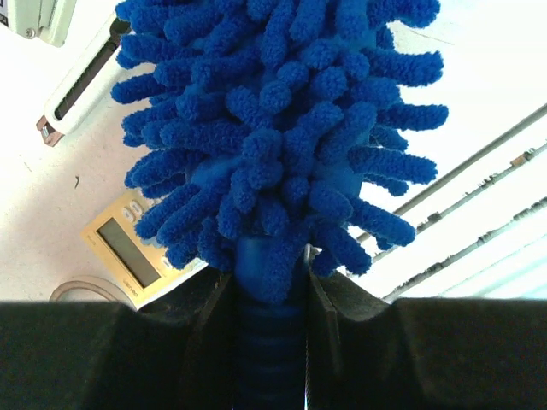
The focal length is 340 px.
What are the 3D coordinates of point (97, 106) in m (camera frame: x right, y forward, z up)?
(-0.130, 0.246, 0.073)

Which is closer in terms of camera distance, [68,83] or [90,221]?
[68,83]

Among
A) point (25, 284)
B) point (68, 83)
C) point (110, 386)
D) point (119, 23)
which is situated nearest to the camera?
point (110, 386)

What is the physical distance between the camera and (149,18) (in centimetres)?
10.1

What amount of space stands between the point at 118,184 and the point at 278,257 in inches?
8.29

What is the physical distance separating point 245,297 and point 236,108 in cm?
5.5

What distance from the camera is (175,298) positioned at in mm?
82

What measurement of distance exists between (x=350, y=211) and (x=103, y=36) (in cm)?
21.5

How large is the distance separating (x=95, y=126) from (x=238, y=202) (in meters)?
0.213

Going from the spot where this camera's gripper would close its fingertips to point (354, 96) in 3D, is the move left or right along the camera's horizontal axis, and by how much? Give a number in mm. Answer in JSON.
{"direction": "right", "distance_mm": 24}

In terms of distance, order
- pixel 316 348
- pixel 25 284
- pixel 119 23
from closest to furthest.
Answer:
pixel 316 348 → pixel 119 23 → pixel 25 284

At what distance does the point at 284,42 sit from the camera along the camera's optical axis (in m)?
0.092

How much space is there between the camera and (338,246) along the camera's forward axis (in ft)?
0.316

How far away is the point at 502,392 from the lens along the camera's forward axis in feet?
0.096

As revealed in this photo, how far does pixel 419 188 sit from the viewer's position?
21.2 cm

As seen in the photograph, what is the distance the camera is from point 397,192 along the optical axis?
114mm

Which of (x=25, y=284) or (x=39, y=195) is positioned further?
(x=25, y=284)

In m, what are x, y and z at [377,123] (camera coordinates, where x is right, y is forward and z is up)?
(0.032, 0.103, 0.025)

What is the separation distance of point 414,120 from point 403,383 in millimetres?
77

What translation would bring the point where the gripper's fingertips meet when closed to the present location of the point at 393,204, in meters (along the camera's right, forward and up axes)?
(0.080, 0.068, 0.018)

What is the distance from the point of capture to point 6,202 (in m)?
0.298

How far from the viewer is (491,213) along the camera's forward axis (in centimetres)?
20.5

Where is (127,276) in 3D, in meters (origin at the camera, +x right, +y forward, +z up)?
(-0.118, 0.270, -0.058)

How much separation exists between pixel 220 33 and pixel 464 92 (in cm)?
15.6

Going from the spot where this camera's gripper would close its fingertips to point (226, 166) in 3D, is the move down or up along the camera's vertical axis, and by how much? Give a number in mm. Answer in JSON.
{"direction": "up", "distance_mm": 29}

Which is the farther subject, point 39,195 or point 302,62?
point 39,195

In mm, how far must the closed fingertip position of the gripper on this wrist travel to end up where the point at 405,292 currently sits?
133
